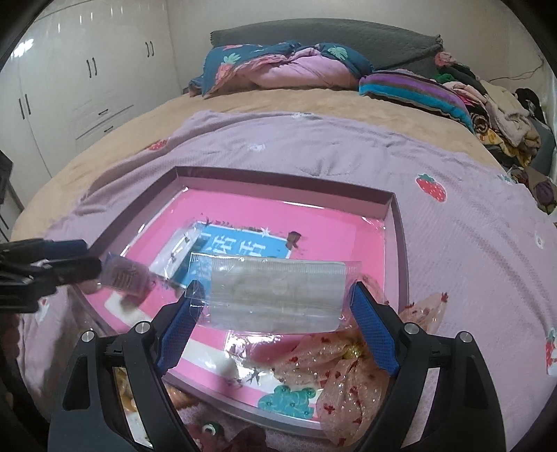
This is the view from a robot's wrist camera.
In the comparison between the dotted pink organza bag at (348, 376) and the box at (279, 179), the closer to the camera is the dotted pink organza bag.
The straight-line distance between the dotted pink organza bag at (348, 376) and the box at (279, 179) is 21 centimeters.
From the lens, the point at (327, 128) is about 43 centimeters away.
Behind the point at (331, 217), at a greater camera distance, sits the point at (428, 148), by 14 centimeters.
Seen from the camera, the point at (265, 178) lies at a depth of 26 centimeters.
